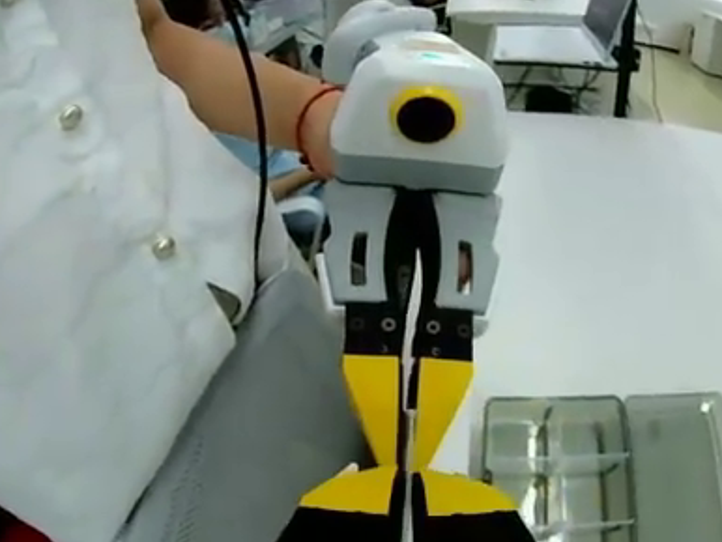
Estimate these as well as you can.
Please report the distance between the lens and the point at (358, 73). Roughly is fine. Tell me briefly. Approximately 14 cm.
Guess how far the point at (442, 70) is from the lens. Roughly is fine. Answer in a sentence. Its depth is about 13 cm.
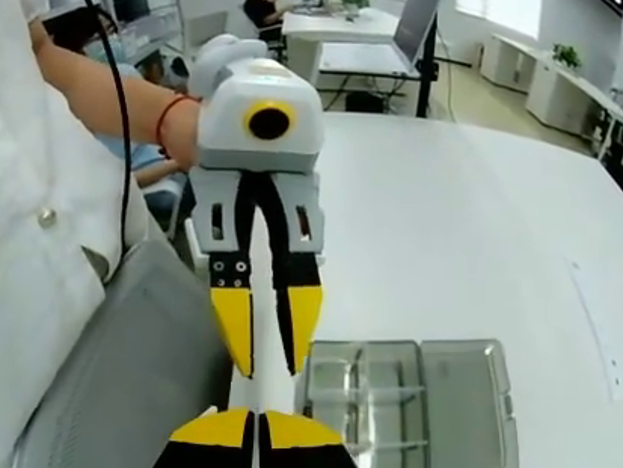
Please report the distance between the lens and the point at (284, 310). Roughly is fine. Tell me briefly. Approximately 17 cm.
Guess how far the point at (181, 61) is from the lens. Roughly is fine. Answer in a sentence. Its depth is about 230 cm.
